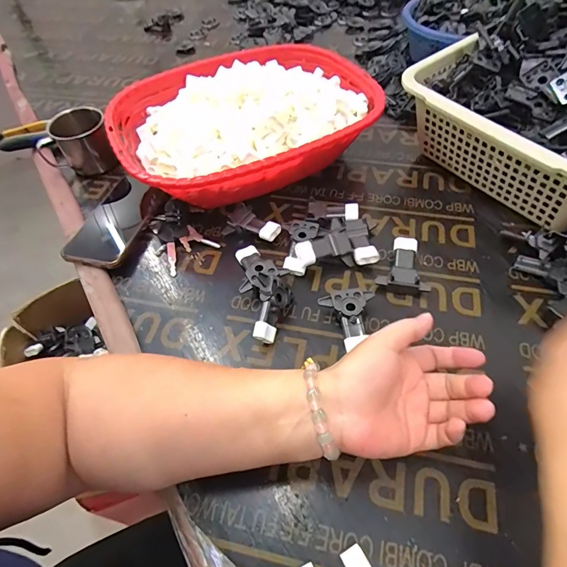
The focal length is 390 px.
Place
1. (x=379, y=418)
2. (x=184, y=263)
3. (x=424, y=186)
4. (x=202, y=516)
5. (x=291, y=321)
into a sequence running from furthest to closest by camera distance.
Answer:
(x=424, y=186), (x=184, y=263), (x=291, y=321), (x=202, y=516), (x=379, y=418)

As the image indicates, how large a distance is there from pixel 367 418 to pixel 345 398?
22 millimetres

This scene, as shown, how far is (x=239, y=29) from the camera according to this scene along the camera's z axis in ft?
2.79

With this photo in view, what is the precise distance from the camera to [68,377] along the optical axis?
325mm

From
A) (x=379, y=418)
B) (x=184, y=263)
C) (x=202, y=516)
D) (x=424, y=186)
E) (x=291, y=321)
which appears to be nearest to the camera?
(x=379, y=418)

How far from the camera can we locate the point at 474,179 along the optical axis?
0.51 m

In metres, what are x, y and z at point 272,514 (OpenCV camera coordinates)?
(-0.009, 0.186, 0.314)

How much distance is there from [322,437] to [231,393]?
0.07 m

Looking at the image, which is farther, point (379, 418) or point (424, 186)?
point (424, 186)

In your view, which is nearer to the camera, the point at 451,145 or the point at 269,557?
the point at 269,557

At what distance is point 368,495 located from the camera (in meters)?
0.32

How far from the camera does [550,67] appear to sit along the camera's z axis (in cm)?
45.3

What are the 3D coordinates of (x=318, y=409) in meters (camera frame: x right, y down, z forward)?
(0.025, 0.088, 0.272)

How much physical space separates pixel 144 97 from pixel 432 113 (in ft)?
1.31

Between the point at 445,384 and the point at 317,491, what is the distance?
5.45 inches

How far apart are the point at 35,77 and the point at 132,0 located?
543 millimetres

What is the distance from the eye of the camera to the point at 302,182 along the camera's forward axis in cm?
54.7

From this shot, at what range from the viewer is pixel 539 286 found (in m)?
0.42

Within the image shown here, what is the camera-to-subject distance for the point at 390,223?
1.629 ft

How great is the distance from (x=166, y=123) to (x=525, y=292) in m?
0.49

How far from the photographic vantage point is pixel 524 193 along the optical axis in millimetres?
456

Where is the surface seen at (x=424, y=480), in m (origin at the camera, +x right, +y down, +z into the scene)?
(0.117, 0.163, 0.322)

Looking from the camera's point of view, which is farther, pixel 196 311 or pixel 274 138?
pixel 274 138
